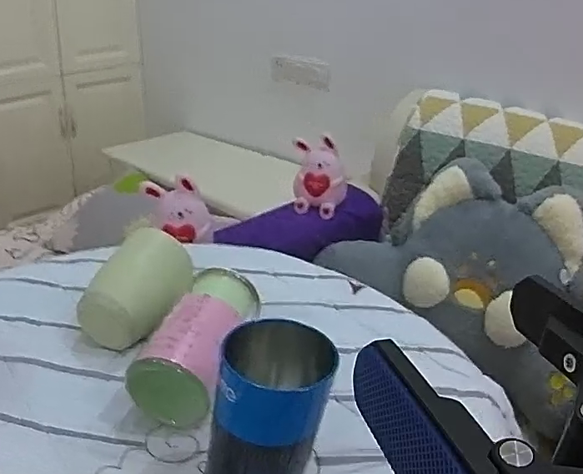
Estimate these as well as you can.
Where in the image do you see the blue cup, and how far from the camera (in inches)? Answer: 271,414, 10 inches
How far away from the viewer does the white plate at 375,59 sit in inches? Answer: not in view
